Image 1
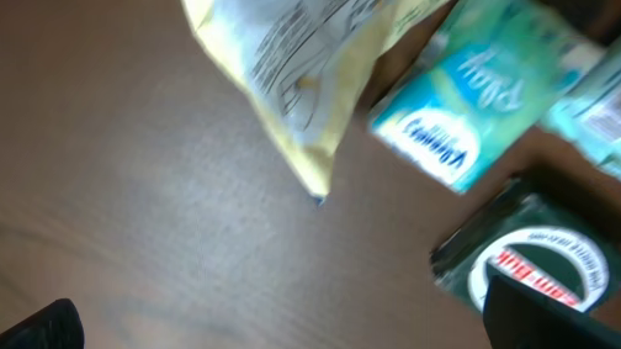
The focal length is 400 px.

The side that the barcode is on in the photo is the right.
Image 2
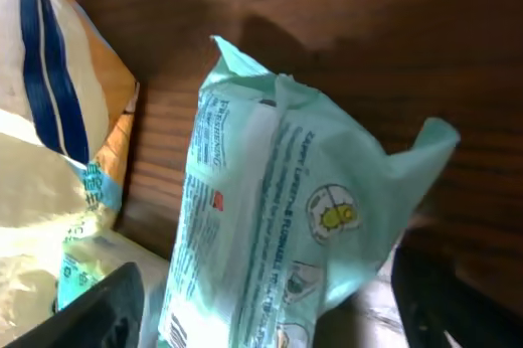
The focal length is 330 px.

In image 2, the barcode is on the left.
